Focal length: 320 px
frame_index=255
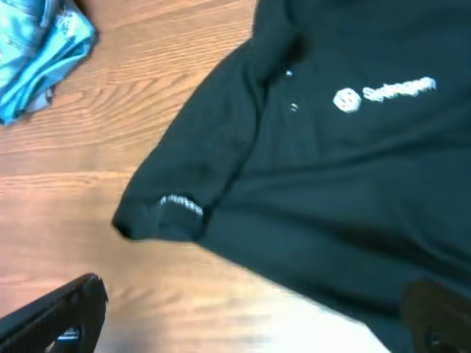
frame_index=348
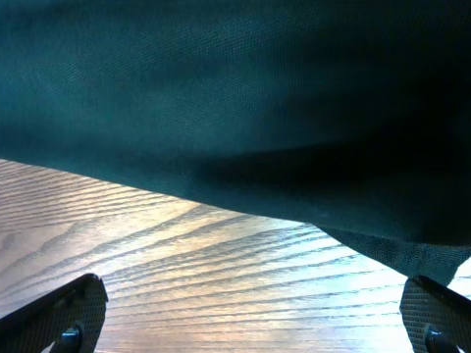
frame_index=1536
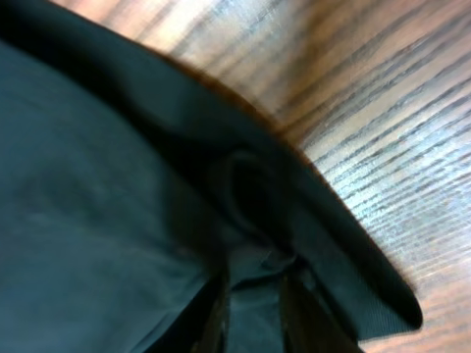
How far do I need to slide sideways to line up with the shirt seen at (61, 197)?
left: 0.073m
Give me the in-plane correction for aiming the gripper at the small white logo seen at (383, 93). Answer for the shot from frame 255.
right: 0.133m, up: 0.012m
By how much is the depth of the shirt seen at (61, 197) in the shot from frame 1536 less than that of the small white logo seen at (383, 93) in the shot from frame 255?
0.210m
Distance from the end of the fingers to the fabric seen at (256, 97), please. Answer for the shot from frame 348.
0.074m
